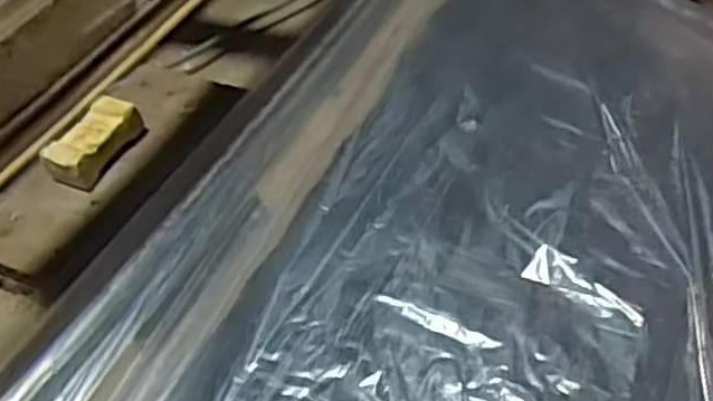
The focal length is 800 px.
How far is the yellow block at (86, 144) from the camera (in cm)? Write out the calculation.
Edges: (55, 181), (133, 103)
Real size ≈ 5.4 cm
Size in the image = √((133 − 55)² + (181 − 103)²) = 110 px
Distance from the camera = focal length × real size ÷ size in the image = 800 × 5.4 ÷ 110 = 39.3 cm
